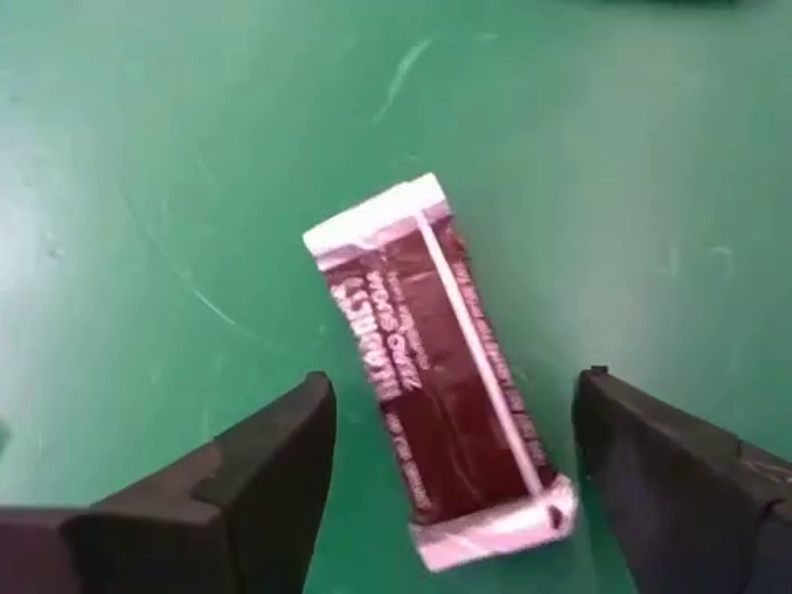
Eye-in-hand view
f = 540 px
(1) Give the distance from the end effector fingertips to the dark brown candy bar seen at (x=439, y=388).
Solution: Distance is 0.9 cm.
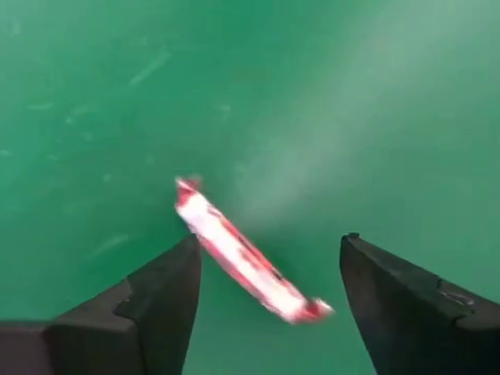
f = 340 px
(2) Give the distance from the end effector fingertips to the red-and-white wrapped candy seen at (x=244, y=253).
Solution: Distance is 2.4 cm.
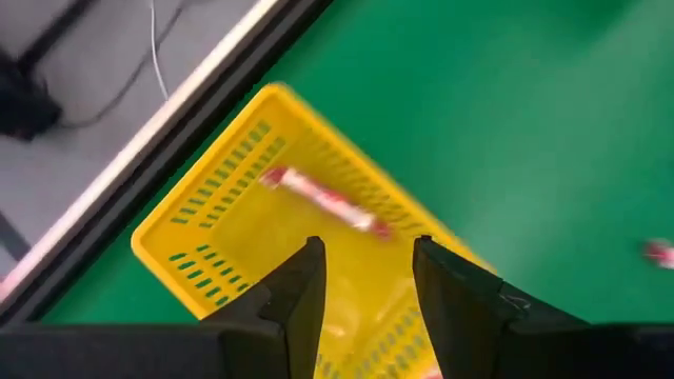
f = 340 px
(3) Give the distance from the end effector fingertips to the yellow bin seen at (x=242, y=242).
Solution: Distance is 13.4 cm.
